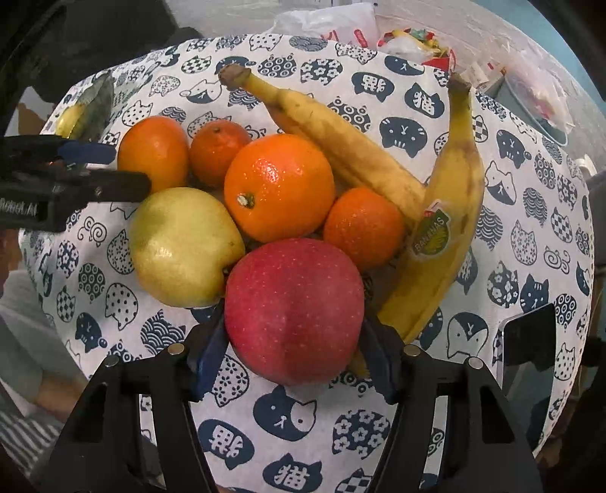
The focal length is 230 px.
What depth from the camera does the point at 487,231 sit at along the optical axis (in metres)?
0.137

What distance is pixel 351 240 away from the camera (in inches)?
4.61

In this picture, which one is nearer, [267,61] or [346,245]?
[346,245]

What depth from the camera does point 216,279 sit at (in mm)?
106

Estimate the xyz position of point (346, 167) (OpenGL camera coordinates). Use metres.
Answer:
(0.032, 0.047, -0.134)

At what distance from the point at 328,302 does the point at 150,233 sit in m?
0.093

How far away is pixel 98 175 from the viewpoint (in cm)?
8.4

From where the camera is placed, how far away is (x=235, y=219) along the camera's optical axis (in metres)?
0.122

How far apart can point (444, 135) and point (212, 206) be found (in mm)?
182

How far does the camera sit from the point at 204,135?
13.4cm

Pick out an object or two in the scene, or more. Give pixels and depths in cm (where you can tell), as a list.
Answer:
- yellow pear (182, 247): 10.2 cm
- red apple (295, 307): 8.3 cm
- cat-print cloth (530, 212)

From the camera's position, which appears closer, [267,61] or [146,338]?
[146,338]

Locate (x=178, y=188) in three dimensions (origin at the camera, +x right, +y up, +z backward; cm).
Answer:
(-6.6, 3.3, -11.9)

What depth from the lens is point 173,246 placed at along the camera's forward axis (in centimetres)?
10.2

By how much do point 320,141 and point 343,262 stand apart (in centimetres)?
7.3

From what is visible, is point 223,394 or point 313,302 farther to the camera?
point 223,394

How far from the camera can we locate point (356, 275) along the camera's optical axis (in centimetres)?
9.9

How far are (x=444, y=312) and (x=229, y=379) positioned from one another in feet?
0.490
